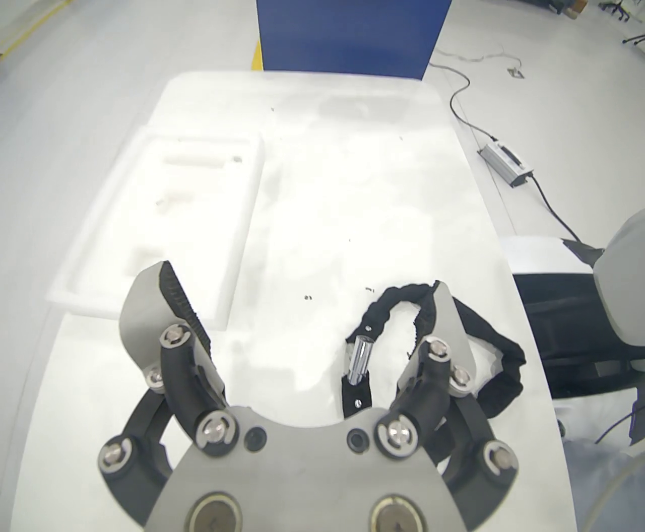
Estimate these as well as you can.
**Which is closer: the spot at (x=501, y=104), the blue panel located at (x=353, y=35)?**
blue panel located at (x=353, y=35)

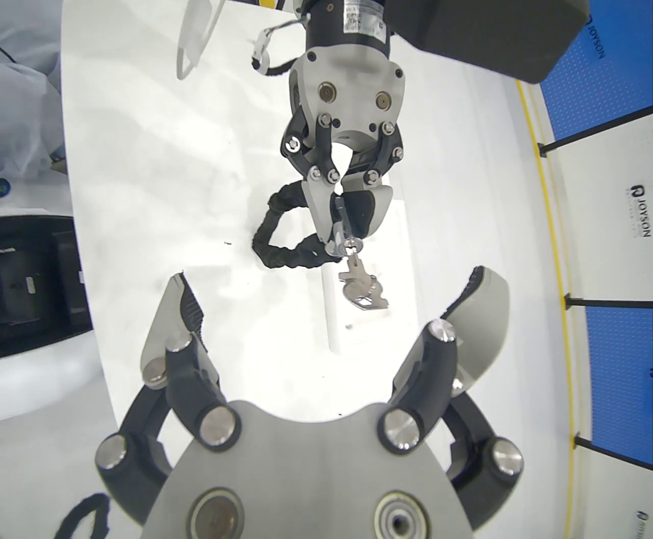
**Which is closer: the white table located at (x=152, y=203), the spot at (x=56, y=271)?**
white table located at (x=152, y=203)

